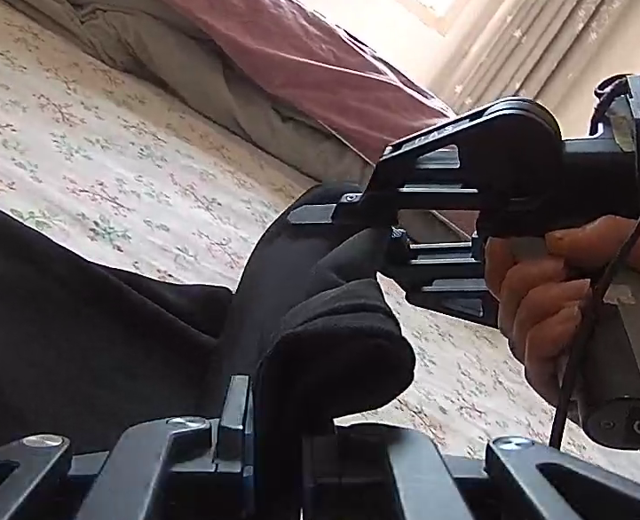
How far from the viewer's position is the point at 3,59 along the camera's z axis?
1.908 ft

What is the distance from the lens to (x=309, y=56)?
0.899m

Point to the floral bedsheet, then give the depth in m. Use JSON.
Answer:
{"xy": [10, 98], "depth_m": 0.530}

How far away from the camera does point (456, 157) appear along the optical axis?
0.282 meters

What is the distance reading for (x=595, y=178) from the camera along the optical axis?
0.258m

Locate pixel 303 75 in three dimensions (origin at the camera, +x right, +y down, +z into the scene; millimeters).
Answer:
(-22, -252, 882)

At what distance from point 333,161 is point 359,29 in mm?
1895

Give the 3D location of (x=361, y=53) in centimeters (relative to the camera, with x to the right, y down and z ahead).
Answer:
(6.6, -31.4, 97.6)

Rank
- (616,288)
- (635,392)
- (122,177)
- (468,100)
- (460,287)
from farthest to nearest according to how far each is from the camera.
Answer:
1. (468,100)
2. (122,177)
3. (460,287)
4. (616,288)
5. (635,392)

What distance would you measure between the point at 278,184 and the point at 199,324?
47.2cm

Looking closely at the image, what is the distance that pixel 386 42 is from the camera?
2648 millimetres

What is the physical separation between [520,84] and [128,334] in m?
2.572

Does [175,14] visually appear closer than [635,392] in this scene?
No

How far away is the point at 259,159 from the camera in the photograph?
85.1 centimetres

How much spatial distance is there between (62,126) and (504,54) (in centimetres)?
232.3

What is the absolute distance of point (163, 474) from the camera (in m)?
0.086

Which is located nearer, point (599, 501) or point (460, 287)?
point (599, 501)

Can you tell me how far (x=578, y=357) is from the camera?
9.13 inches
